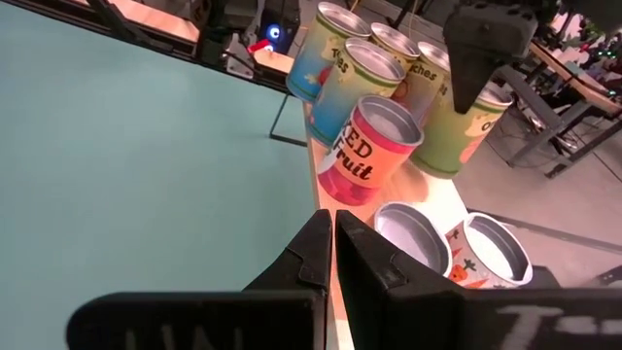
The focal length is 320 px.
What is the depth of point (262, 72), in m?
0.644
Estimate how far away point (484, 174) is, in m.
2.594
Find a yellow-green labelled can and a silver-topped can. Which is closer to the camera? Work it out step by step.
Yellow-green labelled can: at (387, 38), depth ~ 36.1 cm
Silver-topped can: at (367, 73), depth ~ 28.5 cm
Compare the depths: 28.5 < 36.1
Closer: silver-topped can
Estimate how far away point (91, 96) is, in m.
0.447
